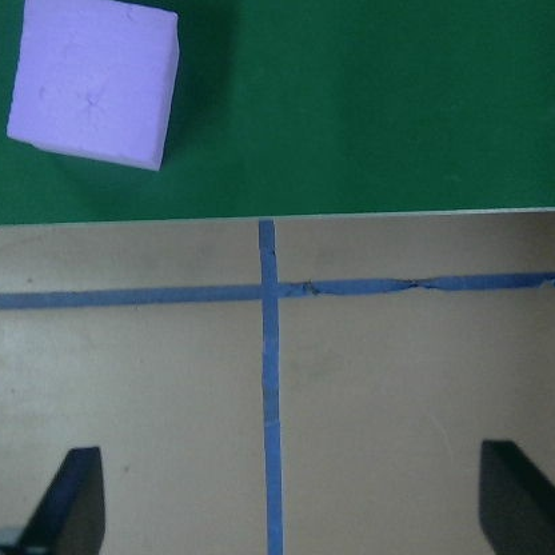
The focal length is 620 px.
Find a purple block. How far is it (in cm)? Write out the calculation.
Location: (99, 58)
Edge pixels: (80, 155), (107, 0)
Size in the image = √((107 − 80)² + (155 − 0)²) = 157 px
Actual size ≈ 6.4 cm
Depth = focal length × actual size / size in the image = 620 × 6.4 / 157 = 25.3 cm
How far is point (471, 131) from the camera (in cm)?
31.3
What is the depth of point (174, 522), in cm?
40.3
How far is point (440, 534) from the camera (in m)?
0.412
